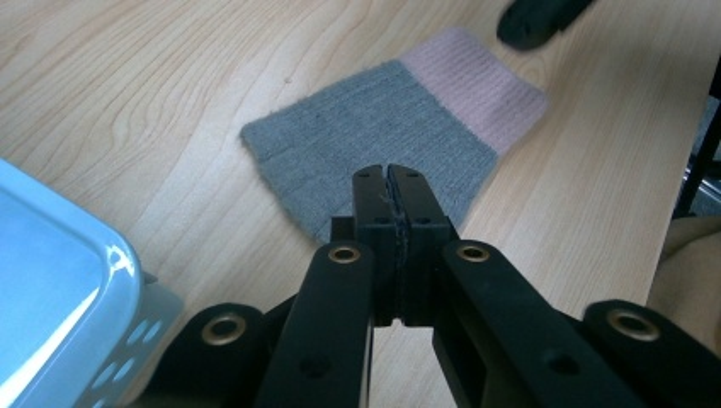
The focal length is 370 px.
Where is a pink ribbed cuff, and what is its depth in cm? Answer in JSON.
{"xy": [493, 102], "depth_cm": 23.2}
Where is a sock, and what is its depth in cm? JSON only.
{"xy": [431, 113], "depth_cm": 22.0}
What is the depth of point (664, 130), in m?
0.248
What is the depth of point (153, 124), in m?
0.190
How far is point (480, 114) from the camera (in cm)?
22.6
